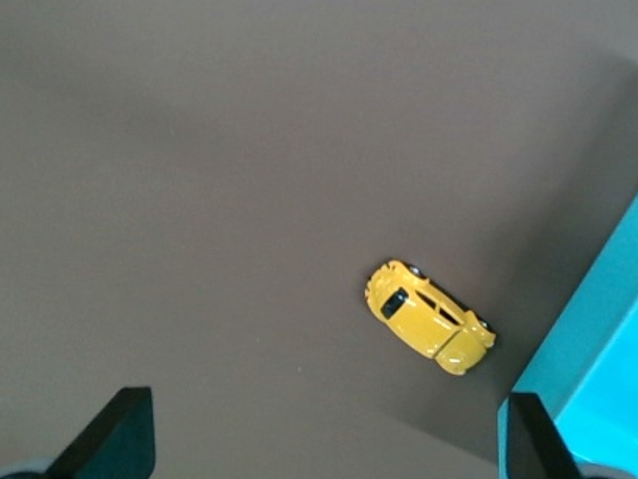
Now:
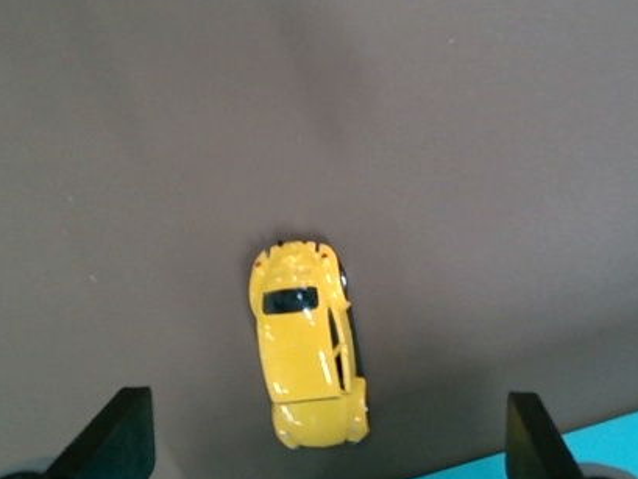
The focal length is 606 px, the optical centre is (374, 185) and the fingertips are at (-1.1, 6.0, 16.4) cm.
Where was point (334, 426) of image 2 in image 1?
[474, 346]
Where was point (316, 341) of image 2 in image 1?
[422, 312]
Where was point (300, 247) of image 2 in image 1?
[379, 272]
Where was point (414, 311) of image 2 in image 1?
[463, 255]
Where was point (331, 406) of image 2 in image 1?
[461, 337]
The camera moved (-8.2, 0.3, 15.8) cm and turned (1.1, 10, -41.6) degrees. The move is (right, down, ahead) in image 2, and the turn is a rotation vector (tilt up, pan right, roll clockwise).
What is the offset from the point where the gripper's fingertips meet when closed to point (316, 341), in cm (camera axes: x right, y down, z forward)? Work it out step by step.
In image 1: (422, 312)
Lens distortion: small
Corrected for the turn = (422, 312) rotated by (-1.1, -10, 41.6) degrees = (222, 288)
Shift in x = 222 − 316 = -94 px
Pixels from centre = 222 − 374 = -152 px
Depth = (focal length × move right − pixels from centre × move ahead) ÷ shift = (606 × (-8.2) − (-152) × 15.8) ÷ (-94) = (-4969.2 − (-2401.6)) ÷ (-94) = -2567.6 ÷ (-94) = 27.3 cm
Right of the camera = (x − centre x) × depth ÷ focal length = (316 − 374) × 27.3 ÷ 606 = -2.6 cm
Down from the camera = (y − centre y) × depth ÷ focal length = (341 − 185) × 27.3 ÷ 606 = 7.0 cm
From the fingertips = (right, down, depth) − fingertips = (-2.6, 7.0, 27.3) − (-1.1, 6.0, 16.4) = (-1.5, 1.0, 10.9) cm
Between the fingers? no
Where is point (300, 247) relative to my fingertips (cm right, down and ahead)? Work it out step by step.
In image 1: (379, 272)
Lens distortion: small
Corrected for the turn = (379, 272) rotated by (-1.1, -10, 41.6) degrees = (216, 228)
Shift in x = 216 − 300 = -84 px
Pixels from centre = 216 − 374 = -158 px
Depth = (focal length × move right − pixels from centre × move ahead) ÷ shift = (606 × (-8.2) − (-158) × 15.8) ÷ (-84) = (-4969.2 − (-2496.4)) ÷ (-84) = -2472.8 ÷ (-84) = 29.4 cm
Right of the camera = (x − centre x) × depth ÷ focal length = (300 − 374) × 29.4 ÷ 606 = -3.6 cm
Down from the camera = (y − centre y) × depth ÷ focal length = (247 − 185) × 29.4 ÷ 606 = 3.0 cm
From the fingertips = (right, down, depth) − fingertips = (-3.6, 3.0, 29.4) − (-1.1, 6.0, 16.4) = (-2.5, -3.0, 13.0) cm
Between the fingers? no
